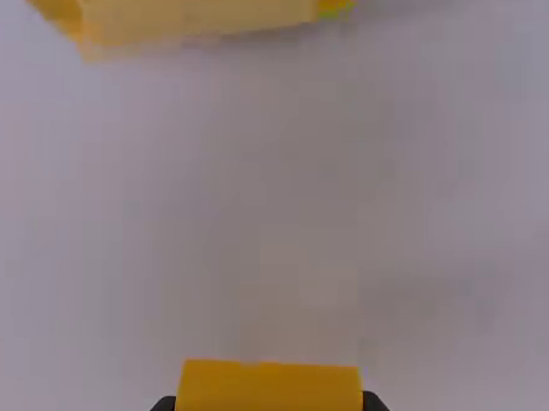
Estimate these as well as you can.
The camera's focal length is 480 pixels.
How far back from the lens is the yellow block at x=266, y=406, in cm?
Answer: About 7.9 cm.
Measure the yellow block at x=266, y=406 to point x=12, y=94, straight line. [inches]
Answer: roughly 3.2 in
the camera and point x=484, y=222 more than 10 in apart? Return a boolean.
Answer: False
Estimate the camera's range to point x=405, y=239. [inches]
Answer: I'd estimate 4.5 in.
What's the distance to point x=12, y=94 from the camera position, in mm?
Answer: Maybe 102 mm.
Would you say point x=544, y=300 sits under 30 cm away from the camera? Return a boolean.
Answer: True
